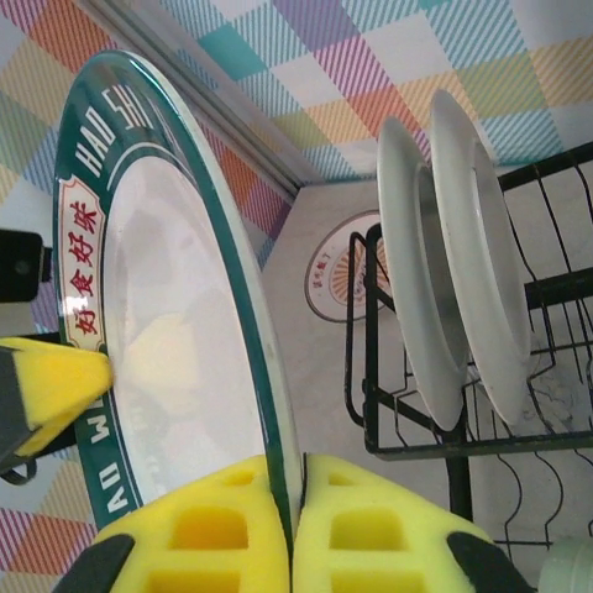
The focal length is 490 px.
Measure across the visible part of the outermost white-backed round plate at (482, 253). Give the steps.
Physical size ≈ 18.5 cm
Edges: (443, 91), (521, 416)
Apparent size = √((521 − 443)² + (416 − 91)²) = 334 px
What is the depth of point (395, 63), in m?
0.622
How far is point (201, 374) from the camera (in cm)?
16.7
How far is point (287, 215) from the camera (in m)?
1.040
